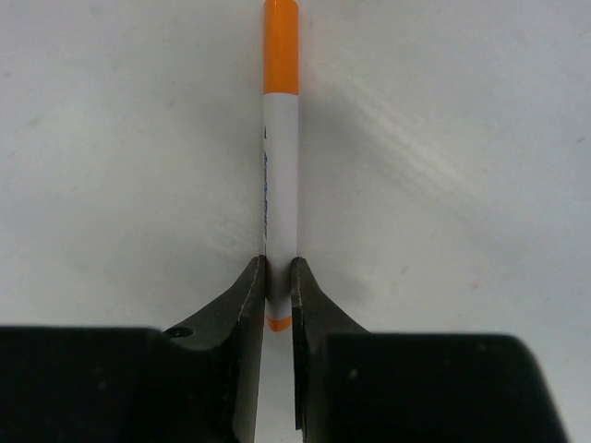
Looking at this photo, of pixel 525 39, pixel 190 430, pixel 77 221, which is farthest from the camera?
pixel 77 221

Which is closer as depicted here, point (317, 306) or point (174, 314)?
point (317, 306)

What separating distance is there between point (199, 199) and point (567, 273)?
0.505ft

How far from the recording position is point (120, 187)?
148 millimetres

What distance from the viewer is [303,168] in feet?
0.465

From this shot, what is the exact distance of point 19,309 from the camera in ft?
0.541

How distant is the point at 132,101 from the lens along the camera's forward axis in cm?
13.9

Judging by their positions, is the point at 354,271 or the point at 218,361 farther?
the point at 354,271

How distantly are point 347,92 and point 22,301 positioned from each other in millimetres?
170

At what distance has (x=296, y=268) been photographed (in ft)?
0.427

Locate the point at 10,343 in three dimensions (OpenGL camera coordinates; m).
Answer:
(-0.026, -0.011, -0.033)

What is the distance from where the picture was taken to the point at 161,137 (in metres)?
0.142

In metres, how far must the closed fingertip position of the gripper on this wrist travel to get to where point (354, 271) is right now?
0.031

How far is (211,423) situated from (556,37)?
0.523ft

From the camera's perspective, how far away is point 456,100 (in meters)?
0.133

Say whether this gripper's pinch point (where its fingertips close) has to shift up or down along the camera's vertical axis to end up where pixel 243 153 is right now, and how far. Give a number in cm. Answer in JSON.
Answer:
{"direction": "up", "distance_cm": 4.5}

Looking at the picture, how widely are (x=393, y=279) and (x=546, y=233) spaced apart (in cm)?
6.3

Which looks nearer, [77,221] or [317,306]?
[317,306]

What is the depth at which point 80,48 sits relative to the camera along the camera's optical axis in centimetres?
13.5

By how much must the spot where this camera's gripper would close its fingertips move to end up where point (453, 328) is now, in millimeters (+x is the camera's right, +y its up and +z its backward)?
(75, -27, -7)

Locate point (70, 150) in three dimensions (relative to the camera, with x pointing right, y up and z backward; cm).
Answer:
(-9.1, 3.1, -14.5)

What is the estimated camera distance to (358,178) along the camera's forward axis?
0.465 ft

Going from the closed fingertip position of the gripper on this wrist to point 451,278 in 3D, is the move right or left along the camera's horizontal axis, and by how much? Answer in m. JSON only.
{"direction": "right", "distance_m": 0.071}

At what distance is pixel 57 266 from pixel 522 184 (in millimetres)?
197

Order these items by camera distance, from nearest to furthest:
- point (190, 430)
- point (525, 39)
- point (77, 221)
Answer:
1. point (190, 430)
2. point (525, 39)
3. point (77, 221)

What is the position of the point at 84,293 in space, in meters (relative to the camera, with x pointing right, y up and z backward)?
(-0.095, -0.030, -0.161)

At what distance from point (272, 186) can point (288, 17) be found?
0.058m
